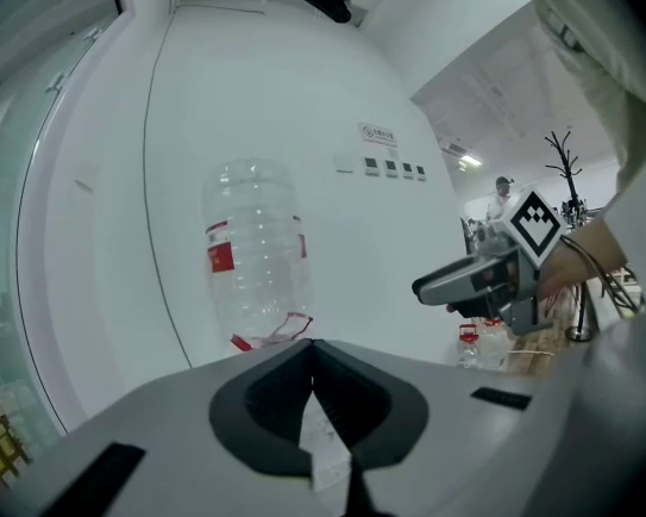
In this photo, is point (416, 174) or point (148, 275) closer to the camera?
point (148, 275)

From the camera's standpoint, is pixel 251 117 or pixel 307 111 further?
pixel 307 111

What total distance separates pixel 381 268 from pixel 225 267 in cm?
63.9

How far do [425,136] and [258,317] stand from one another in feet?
5.009

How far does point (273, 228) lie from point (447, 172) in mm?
1427

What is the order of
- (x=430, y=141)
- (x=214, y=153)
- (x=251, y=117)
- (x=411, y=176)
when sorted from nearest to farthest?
(x=214, y=153), (x=251, y=117), (x=411, y=176), (x=430, y=141)

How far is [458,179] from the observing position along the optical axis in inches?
189.94

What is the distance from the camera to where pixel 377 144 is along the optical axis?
33.41 inches

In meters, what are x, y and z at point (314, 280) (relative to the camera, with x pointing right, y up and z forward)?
(-0.030, -0.080, 0.648)

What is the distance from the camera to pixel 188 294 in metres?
0.461

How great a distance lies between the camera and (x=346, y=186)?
74.0cm

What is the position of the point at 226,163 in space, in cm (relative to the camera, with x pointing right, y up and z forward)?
(-21.1, 21.2, 33.6)

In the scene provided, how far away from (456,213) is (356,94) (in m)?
1.020

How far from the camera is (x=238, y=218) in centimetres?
33.0

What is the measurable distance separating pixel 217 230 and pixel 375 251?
630 millimetres

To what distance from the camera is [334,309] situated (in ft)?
2.207

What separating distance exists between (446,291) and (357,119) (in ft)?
3.274

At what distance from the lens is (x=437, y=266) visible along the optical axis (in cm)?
95.7

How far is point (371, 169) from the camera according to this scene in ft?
2.652

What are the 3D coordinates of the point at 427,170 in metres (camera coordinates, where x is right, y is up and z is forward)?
(0.682, 0.553, 1.013)

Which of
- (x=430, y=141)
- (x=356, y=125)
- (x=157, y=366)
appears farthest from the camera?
(x=430, y=141)

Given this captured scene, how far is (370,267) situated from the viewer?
756mm

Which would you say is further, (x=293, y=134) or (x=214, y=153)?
(x=293, y=134)
